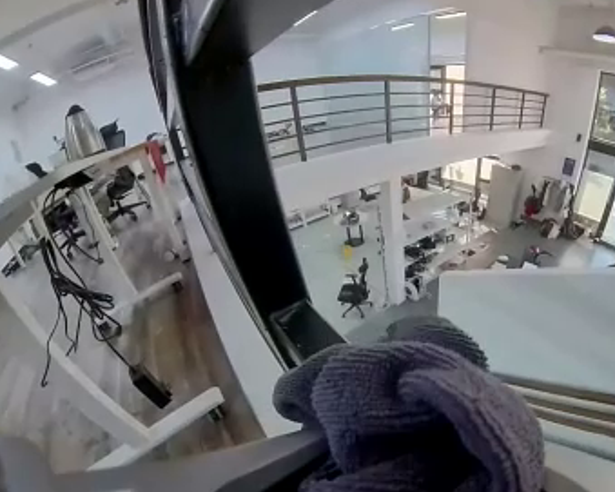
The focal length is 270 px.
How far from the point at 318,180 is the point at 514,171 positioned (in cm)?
544.6

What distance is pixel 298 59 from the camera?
222.87 inches

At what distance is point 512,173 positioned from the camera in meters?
5.481

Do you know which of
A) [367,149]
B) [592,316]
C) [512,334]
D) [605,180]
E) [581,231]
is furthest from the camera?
[581,231]

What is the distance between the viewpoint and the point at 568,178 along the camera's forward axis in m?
4.366

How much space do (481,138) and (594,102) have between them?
3104 millimetres

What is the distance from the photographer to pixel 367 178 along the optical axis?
3.203 meters

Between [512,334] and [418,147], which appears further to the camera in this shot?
[418,147]

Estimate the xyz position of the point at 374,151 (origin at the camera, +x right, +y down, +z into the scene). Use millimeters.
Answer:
(721, -1111, 3144)

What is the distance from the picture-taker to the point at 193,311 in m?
1.236

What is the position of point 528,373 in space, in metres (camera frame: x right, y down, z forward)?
(1.426, 0.827, 1.285)

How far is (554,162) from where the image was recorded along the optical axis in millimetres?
4583

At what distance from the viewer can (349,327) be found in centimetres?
448.8

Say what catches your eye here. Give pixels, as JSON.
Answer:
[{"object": "cloth", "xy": [416, 432]}]

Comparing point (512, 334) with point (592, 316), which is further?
point (512, 334)

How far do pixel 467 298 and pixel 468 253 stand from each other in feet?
14.051

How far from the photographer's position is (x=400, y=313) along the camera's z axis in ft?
14.043

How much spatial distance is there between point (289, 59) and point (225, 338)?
628.8 centimetres
